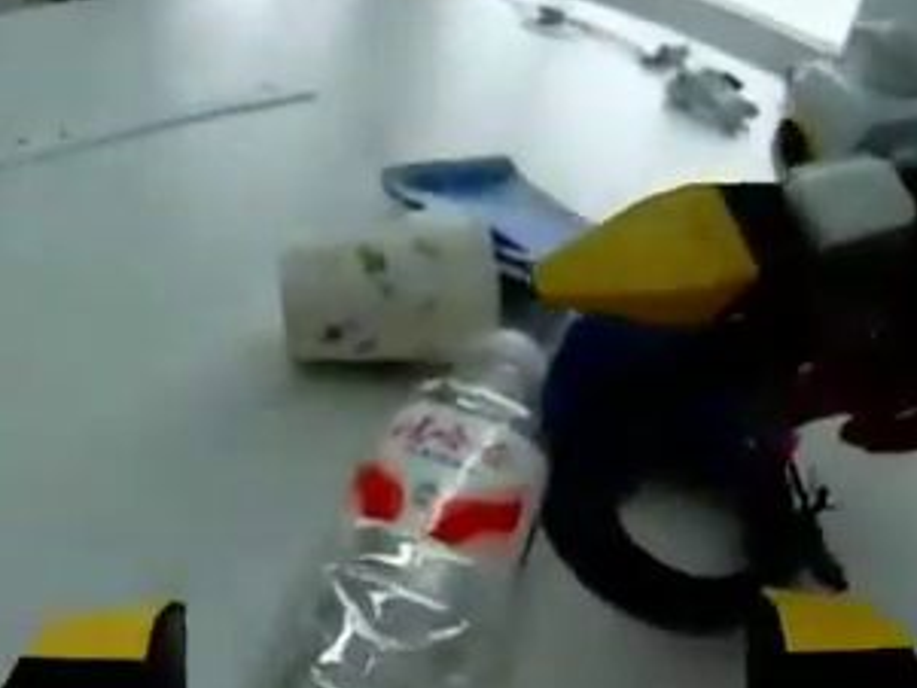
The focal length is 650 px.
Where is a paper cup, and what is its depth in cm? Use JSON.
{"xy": [385, 290], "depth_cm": 24.1}
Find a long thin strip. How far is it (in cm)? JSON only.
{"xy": [141, 126], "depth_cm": 43.6}
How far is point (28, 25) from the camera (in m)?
0.648
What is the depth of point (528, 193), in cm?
42.2
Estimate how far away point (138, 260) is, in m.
0.302
